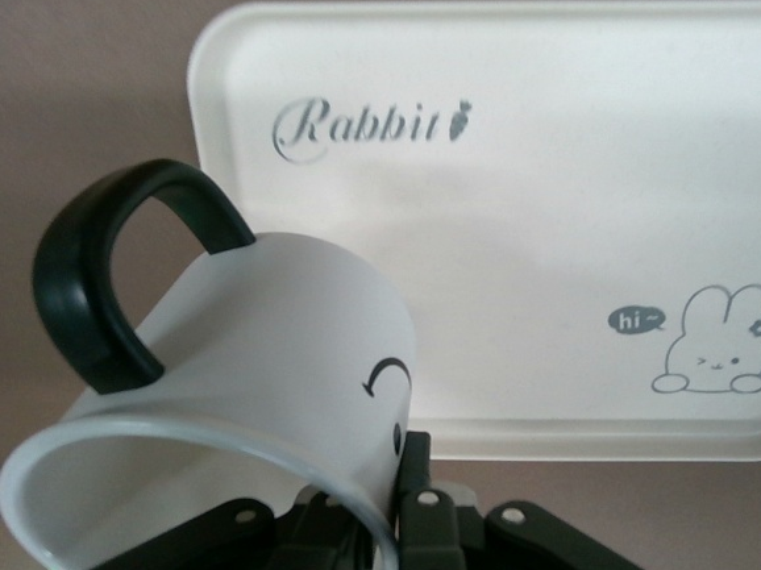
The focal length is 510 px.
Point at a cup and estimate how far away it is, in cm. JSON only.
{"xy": [258, 386], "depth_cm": 11.5}
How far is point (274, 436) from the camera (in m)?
0.107
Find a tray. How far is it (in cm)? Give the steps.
Position in the image: (593, 188)
Endpoints: (514, 1), (520, 458)
Size in the image = sqrt((520 - 514)^2 + (458 - 1)^2) = 457 px
True size: about 22.0 cm
Depth = focal length * true size / size in the image = 510 * 22.0 / 457 = 24.6 cm
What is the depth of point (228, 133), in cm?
22.3
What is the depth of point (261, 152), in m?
0.226
